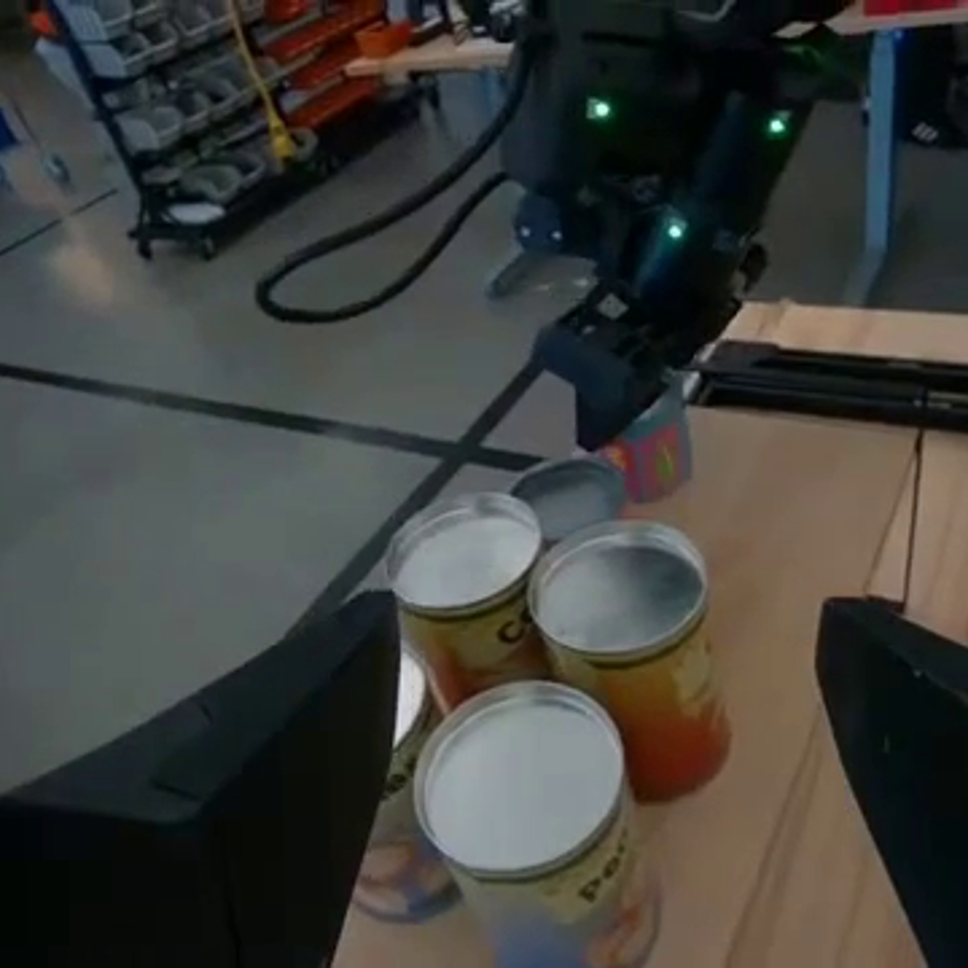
How far past the fingertips, in the pointing direction, is the Corn can at (469,547) (inches)? Answer in JSON.
=> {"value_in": 9.3}
How far is the Corn can at (469,547) displaced sideways from the gripper fingers (inches)? Answer in JSON. Positive means left.
=> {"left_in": 1.7}
